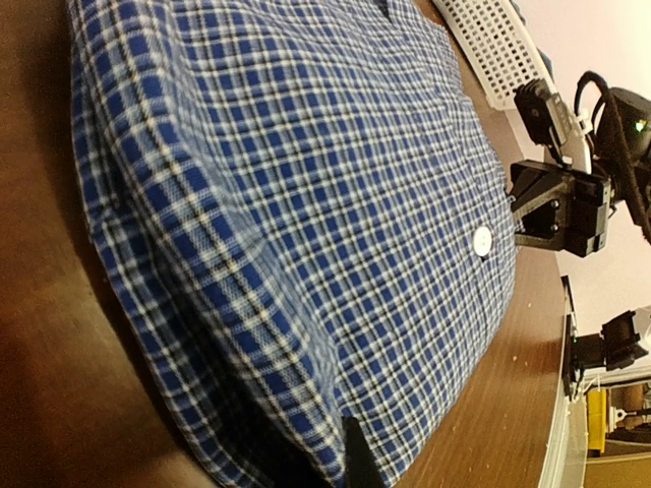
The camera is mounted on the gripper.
Query: Would you say the surface at column 608, row 79 lies more than 1 m from where the camera is?
Result: No
Query: What's the distance from my viewpoint to the surface at column 83, row 144?
Result: About 0.061 m
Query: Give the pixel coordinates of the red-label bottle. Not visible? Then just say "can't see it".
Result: can't see it
